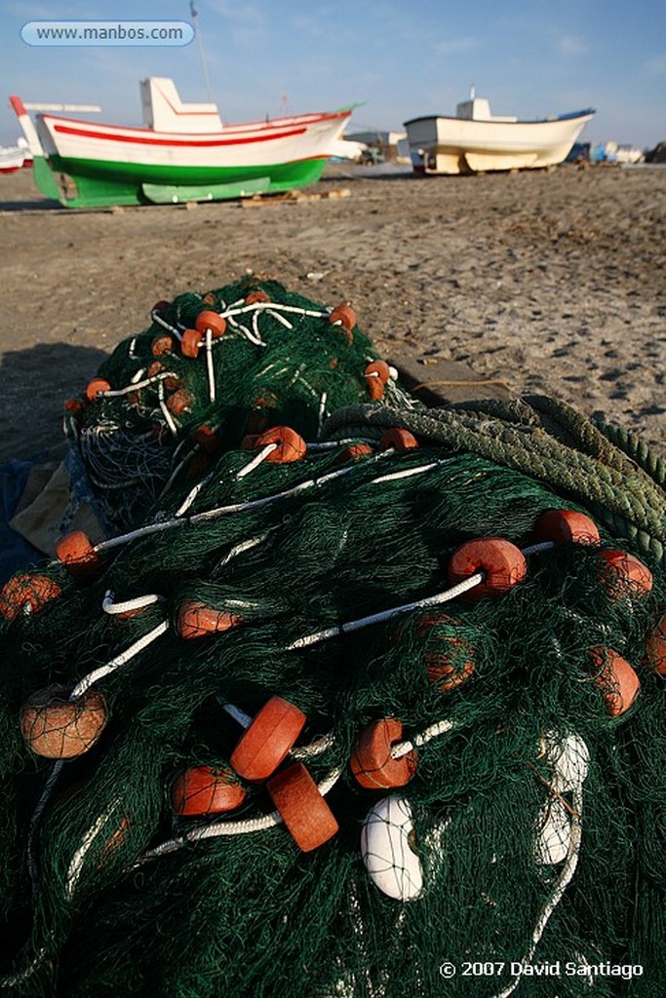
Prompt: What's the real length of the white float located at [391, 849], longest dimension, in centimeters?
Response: around 16 cm

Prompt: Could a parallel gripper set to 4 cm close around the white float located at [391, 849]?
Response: no

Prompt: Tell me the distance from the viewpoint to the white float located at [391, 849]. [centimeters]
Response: around 131 cm

